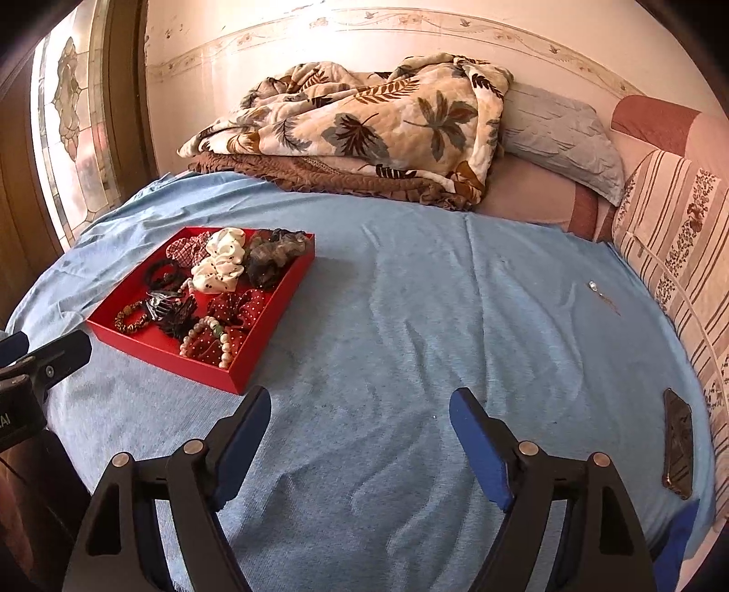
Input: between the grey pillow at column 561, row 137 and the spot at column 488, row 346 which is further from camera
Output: grey pillow at column 561, row 137
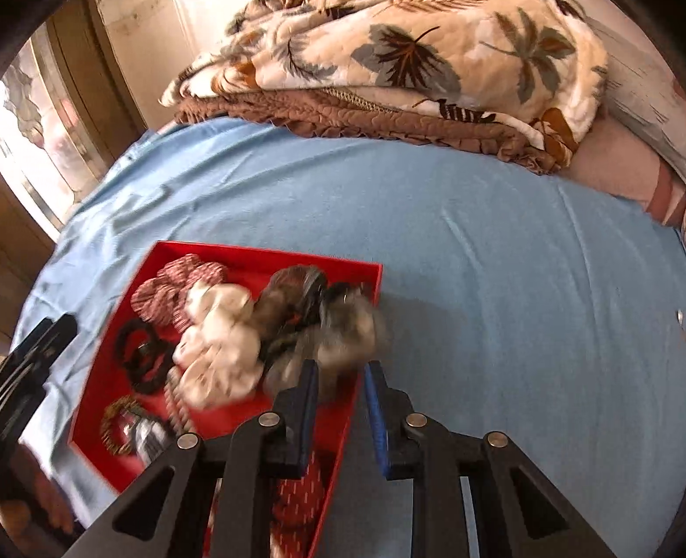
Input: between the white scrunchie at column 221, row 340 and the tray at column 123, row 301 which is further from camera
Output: tray
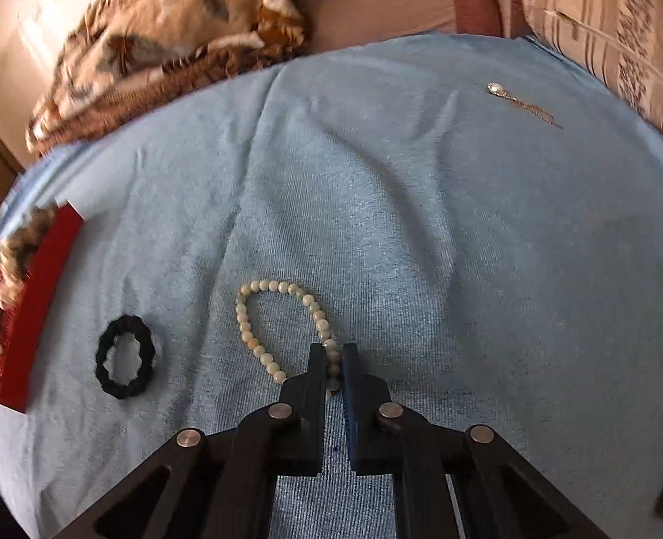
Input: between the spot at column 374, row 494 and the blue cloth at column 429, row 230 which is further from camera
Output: blue cloth at column 429, row 230
